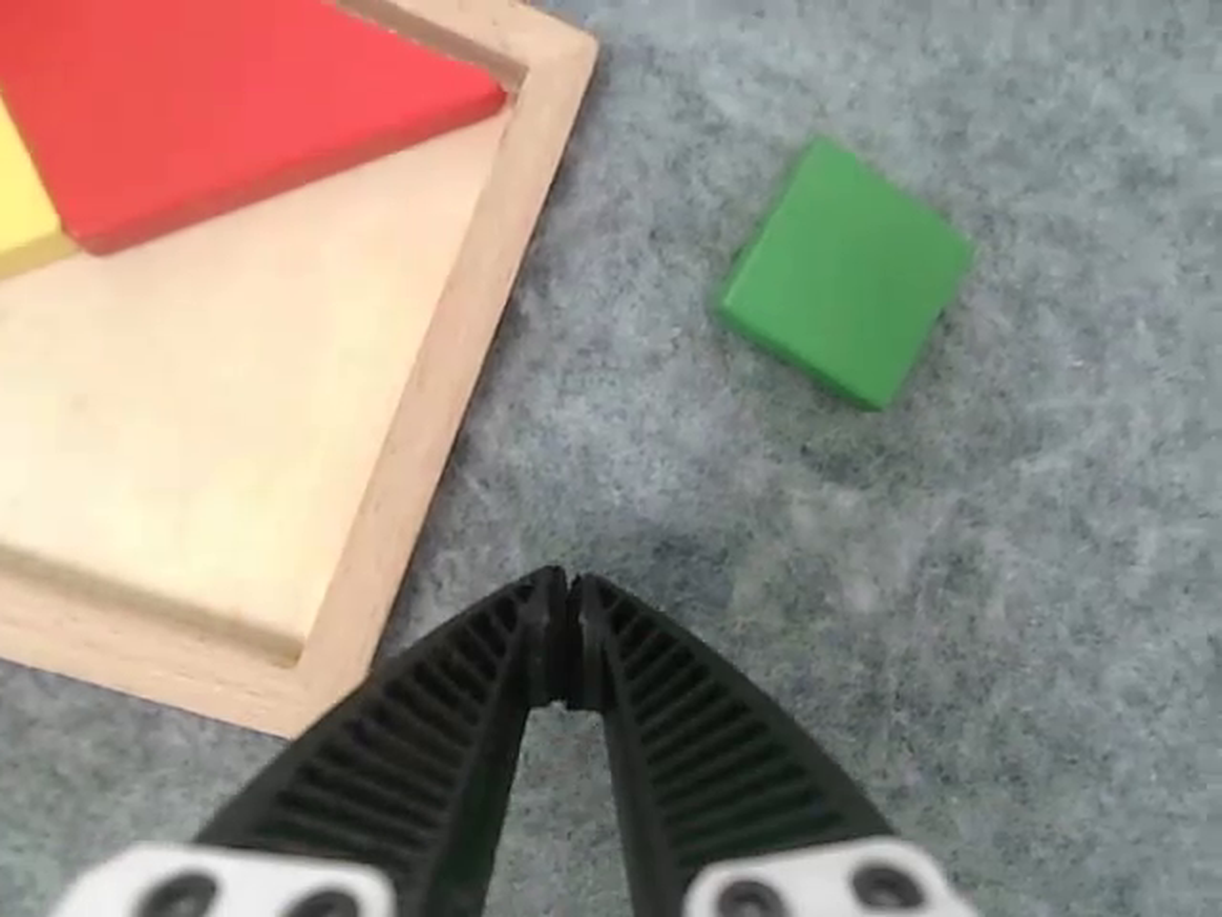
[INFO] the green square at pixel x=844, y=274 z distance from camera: 15.3 centimetres
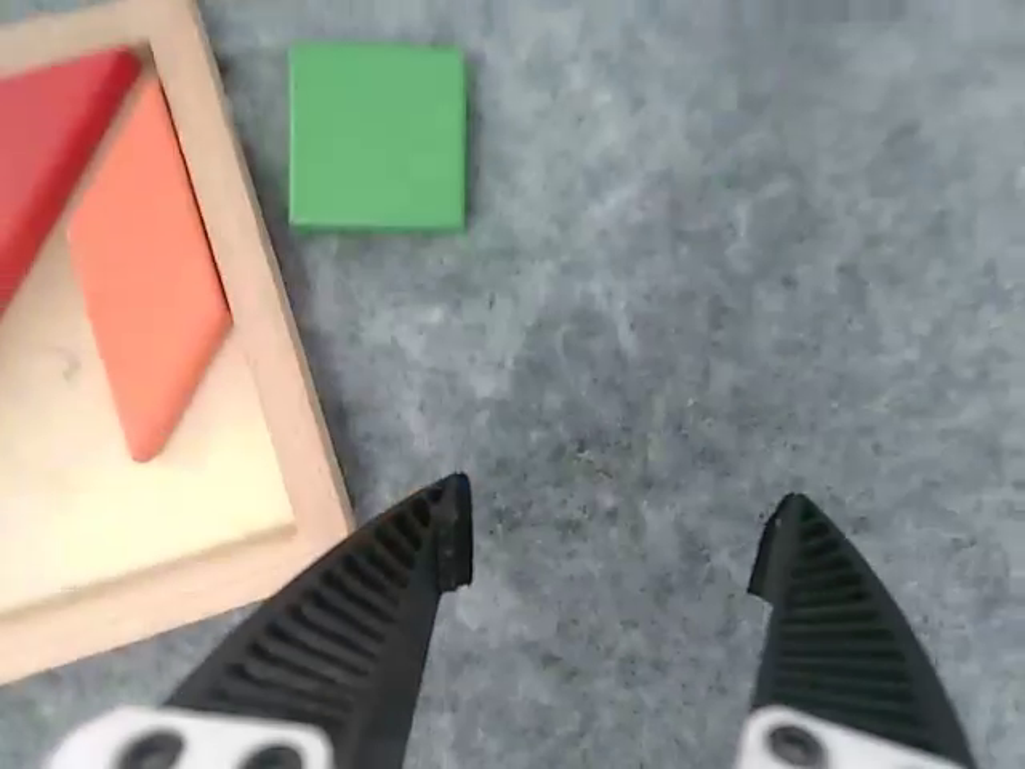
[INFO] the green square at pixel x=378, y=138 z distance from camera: 14.7 centimetres
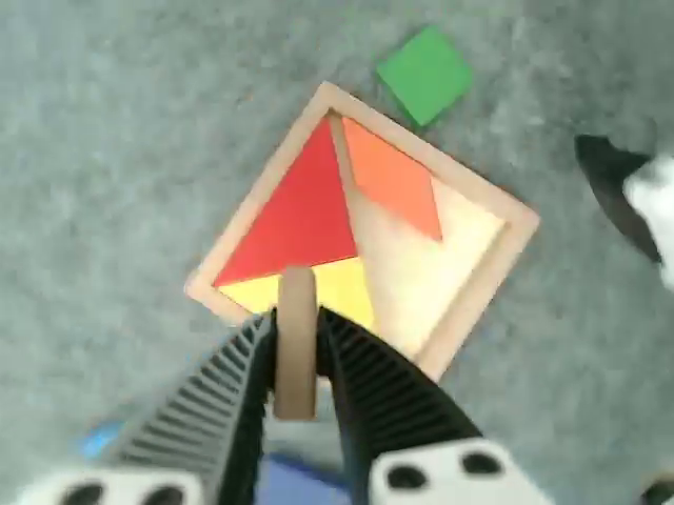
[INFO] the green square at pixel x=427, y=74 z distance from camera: 23.0 centimetres
